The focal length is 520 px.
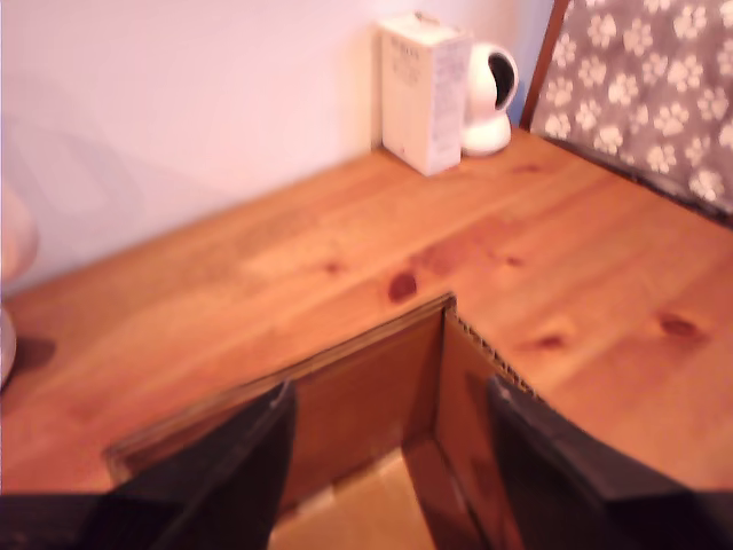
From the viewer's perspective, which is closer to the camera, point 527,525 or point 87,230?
point 527,525

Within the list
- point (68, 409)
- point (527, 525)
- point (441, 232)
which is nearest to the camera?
point (527, 525)

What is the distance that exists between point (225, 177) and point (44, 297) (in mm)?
206

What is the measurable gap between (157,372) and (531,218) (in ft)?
1.26

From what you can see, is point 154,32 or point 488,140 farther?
point 488,140

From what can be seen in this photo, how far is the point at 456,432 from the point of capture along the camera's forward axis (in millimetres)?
284

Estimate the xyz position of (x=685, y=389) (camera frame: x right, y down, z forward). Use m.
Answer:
(0.233, 0.081, 0.384)

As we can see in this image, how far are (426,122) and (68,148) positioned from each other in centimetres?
33.9

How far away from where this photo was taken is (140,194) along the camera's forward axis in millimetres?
505

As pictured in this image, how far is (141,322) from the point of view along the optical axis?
457 mm

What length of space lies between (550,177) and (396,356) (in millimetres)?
427

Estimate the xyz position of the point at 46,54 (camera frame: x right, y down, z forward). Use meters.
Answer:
(-0.245, -0.171, 0.392)

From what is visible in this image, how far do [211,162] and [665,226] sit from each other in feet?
1.51

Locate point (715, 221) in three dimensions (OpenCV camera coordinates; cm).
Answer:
(35.2, -5.9, 52.9)

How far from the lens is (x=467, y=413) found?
25.4 cm

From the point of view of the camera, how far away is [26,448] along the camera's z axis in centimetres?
37.3

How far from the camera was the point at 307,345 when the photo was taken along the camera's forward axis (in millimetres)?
429

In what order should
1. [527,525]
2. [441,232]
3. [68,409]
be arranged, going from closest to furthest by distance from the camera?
[527,525], [68,409], [441,232]

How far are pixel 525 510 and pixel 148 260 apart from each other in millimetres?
488

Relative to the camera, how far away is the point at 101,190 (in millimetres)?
480

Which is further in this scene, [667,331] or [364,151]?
[364,151]

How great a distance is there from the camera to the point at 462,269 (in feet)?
1.59

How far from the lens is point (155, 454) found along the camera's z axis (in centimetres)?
19.8
